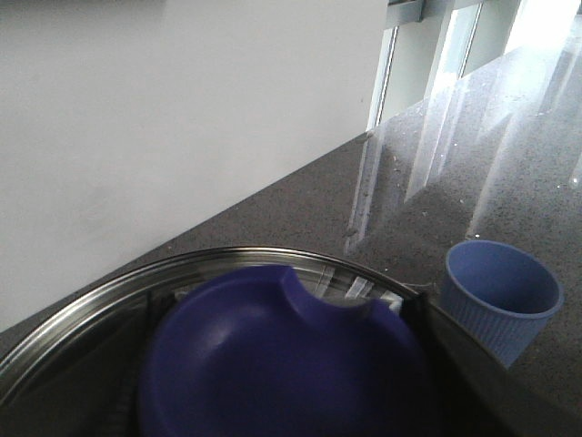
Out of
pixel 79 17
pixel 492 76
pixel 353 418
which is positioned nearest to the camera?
pixel 353 418

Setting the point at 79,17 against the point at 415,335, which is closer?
the point at 415,335

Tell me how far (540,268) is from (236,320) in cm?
32.7

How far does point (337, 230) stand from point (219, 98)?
0.21m

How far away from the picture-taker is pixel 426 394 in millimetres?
87

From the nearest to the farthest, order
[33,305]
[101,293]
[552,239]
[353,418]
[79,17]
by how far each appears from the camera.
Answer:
[353,418] → [101,293] → [79,17] → [33,305] → [552,239]

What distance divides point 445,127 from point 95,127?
0.64 m

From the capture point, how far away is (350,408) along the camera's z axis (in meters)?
0.09

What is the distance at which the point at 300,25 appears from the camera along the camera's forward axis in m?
0.53

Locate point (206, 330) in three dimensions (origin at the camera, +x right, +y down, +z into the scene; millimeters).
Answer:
(-18, 27, 94)

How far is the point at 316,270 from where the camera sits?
19.0cm

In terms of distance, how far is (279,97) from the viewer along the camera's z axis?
0.55m

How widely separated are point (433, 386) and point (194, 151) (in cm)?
41.4

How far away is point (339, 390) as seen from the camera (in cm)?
9.1

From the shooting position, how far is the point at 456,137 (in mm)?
797

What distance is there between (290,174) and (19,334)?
379 millimetres

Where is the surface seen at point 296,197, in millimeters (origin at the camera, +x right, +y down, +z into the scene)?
(7, -4, 600)

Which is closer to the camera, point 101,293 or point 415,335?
point 415,335

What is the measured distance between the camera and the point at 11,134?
1.052 feet

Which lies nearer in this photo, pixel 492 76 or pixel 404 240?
pixel 404 240

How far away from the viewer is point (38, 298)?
39.9 cm

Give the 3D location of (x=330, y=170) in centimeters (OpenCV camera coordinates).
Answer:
(5.8, -4.4, 66.3)

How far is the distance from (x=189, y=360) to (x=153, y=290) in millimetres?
93
